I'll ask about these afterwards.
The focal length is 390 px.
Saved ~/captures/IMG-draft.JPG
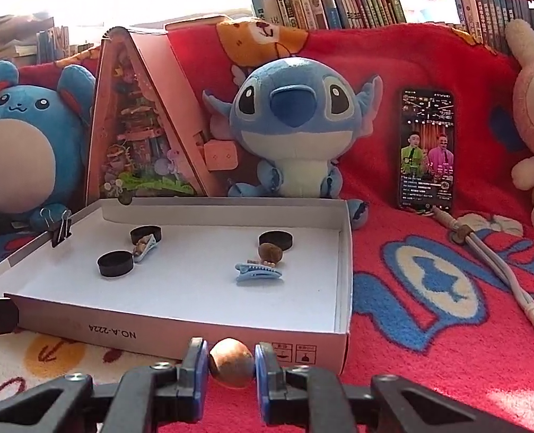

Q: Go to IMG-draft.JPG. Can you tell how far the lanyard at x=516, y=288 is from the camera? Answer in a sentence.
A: From where the picture was taken, the lanyard at x=516, y=288 is about 0.285 meters away.
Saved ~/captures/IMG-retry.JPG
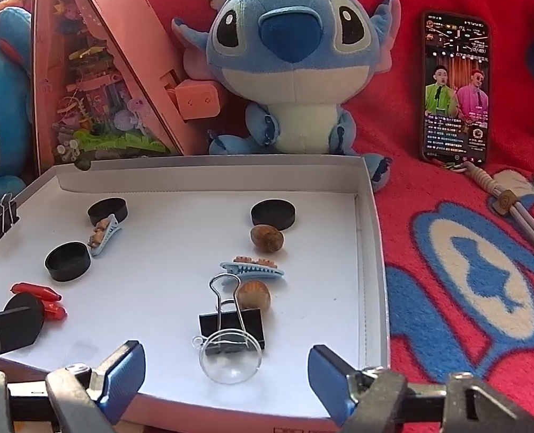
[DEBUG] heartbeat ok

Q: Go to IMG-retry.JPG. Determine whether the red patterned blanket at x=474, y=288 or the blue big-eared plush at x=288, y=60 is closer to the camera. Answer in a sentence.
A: Of the red patterned blanket at x=474, y=288 and the blue big-eared plush at x=288, y=60, nearest the camera position is the red patterned blanket.
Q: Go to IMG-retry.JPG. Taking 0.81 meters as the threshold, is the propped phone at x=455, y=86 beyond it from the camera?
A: No
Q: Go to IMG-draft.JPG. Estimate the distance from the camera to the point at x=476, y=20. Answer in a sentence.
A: The range from the camera to the point at x=476, y=20 is 0.461 meters.
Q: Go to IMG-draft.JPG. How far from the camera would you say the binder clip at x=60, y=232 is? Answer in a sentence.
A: Looking through the camera, the binder clip at x=60, y=232 is about 0.381 meters away.
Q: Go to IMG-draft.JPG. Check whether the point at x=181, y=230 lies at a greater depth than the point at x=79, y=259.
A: Yes
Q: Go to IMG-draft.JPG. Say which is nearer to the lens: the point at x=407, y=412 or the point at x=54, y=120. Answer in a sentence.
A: Of the point at x=407, y=412 and the point at x=54, y=120, the one in front from the camera's view is the point at x=407, y=412.
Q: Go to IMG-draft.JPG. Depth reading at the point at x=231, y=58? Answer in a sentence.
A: From where the picture was taken, the point at x=231, y=58 is about 0.505 meters away.
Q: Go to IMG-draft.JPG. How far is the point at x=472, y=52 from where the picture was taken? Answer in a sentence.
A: The point at x=472, y=52 sits 0.446 meters from the camera.
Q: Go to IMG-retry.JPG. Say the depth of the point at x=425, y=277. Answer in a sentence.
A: The point at x=425, y=277 sits 0.239 meters from the camera.
